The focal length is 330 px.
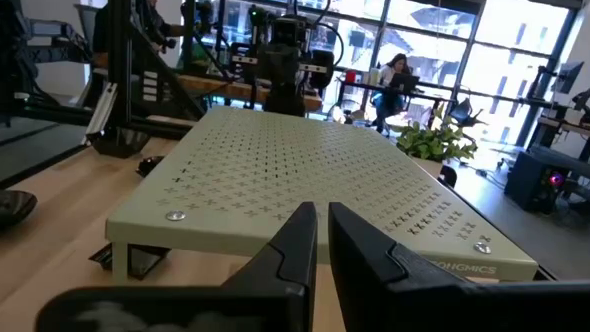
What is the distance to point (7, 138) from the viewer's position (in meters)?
0.643

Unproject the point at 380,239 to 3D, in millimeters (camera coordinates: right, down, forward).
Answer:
(21, 18, 78)

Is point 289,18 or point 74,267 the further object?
point 289,18

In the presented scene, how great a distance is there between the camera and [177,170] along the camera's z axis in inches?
8.55

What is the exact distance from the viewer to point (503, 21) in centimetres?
416.6

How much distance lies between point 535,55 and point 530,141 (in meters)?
1.434

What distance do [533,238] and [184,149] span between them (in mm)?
3110

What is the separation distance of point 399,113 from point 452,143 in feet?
11.894

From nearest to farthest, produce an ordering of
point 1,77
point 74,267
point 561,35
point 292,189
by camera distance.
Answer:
1. point 292,189
2. point 74,267
3. point 1,77
4. point 561,35

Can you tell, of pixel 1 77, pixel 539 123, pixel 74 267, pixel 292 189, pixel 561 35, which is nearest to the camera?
pixel 292 189

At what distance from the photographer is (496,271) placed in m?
0.175

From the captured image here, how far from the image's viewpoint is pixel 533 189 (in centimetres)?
308.2

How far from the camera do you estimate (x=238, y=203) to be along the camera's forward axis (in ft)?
0.623

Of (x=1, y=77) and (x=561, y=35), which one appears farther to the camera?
(x=561, y=35)

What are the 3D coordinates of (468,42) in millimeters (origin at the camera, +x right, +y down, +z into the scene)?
(2284, -1626, 4241)

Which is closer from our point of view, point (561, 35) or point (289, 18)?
point (289, 18)

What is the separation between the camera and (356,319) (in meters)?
0.078

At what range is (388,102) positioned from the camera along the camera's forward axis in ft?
13.400

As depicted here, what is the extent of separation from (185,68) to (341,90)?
2.657m

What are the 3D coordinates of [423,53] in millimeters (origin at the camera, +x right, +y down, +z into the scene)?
(1711, -1499, 4311)

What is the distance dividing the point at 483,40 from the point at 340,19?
6.246 feet

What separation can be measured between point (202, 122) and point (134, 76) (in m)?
0.488

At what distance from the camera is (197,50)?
70.55 inches
